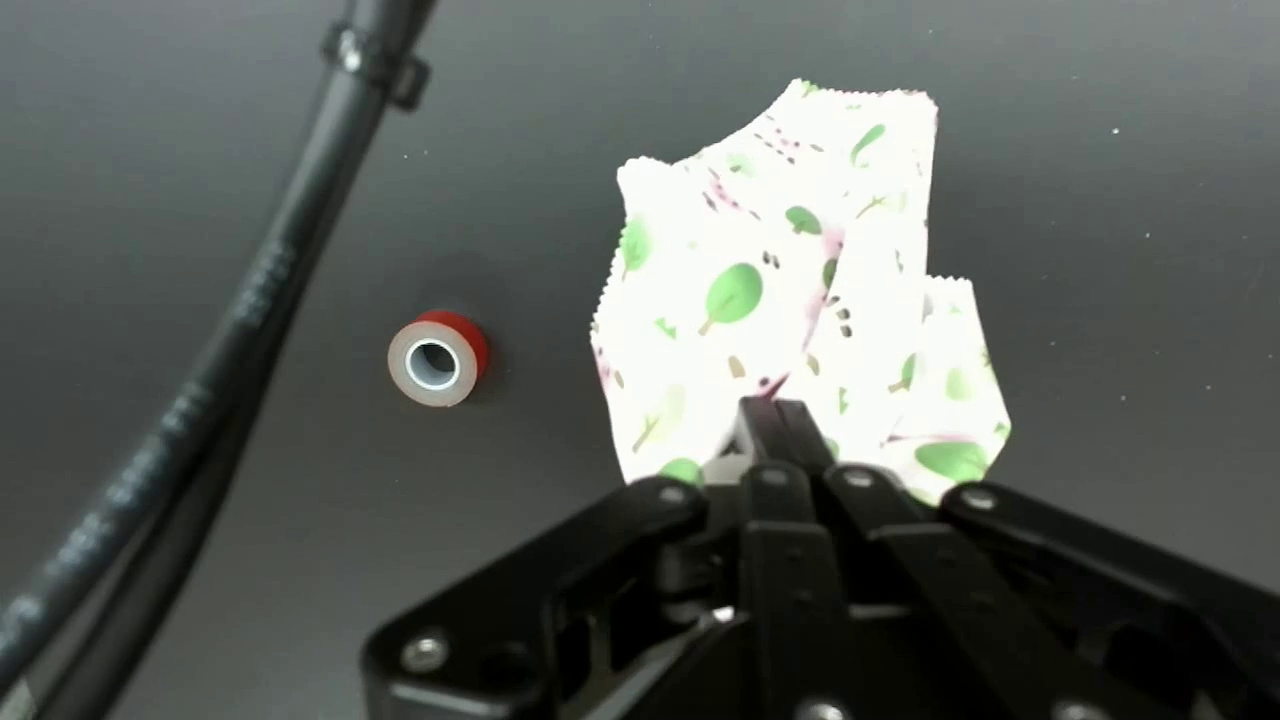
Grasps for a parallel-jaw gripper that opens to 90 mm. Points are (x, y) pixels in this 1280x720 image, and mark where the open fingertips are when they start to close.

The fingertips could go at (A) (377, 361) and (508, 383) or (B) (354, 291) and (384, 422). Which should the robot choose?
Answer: A

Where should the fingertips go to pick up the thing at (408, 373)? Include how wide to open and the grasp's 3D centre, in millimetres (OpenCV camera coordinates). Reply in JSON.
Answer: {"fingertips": [[395, 312], [491, 394]], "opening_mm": 73, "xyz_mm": [-117, -6, 432]}

